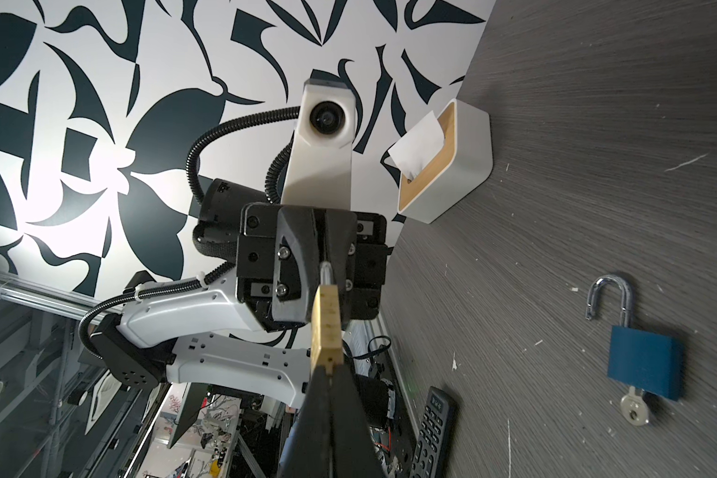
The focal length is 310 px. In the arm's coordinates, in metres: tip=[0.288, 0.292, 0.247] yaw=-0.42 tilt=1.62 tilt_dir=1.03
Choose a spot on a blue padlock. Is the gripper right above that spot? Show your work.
Blue padlock: pixel (645, 354)
Spot straight below the gripper: right of the image
Offset right in the image ≈ 0.010 m, after correcting for the viewing angle (in raw pixels, the point is left of the landing spot)
Offset up in the image ≈ 0.086 m
Image right, in the arm's axes = (cos(yaw), sin(yaw)) = (cos(-0.42), sin(-0.42)) = (0.913, -0.408)
Image up, in the arm's axes = (-sin(yaw), cos(yaw)) = (0.408, 0.913)
Move = offset right * image right + offset up * image up = 0.010 * (0.913, -0.408) + 0.086 * (0.408, 0.913) = (0.044, 0.074) m
Target = tip + move = (0.288, 0.292) + (0.044, 0.074) = (0.332, 0.366) m
Length of the move = sqrt(0.044^2 + 0.074^2) = 0.086 m
Lined up (within 0.02 m)? 0.086 >= 0.02, so no
